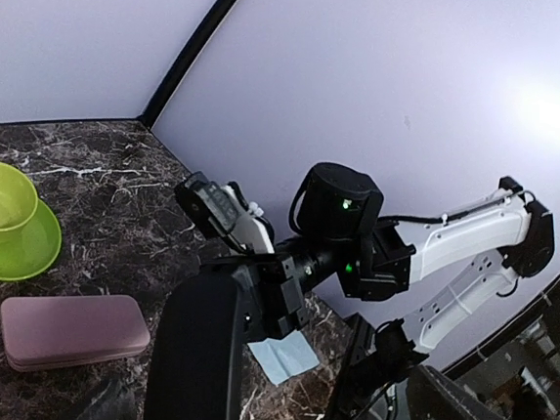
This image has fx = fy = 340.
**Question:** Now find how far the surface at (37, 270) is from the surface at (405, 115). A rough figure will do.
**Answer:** Somewhere around 676 mm.

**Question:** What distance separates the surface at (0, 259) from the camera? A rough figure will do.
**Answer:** Somewhere near 285 mm.

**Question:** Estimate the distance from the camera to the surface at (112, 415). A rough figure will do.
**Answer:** The depth is 70 mm.

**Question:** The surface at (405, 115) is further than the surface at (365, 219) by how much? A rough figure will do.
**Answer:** It's 331 mm farther away.

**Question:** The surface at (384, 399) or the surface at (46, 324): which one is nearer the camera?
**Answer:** The surface at (46, 324) is the nearer one.

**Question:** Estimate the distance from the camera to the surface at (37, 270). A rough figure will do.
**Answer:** Depth: 306 mm.

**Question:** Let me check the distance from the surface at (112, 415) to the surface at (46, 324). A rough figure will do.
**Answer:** My estimate is 269 mm.

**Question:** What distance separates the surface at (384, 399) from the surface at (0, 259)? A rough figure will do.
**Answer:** roughly 648 mm

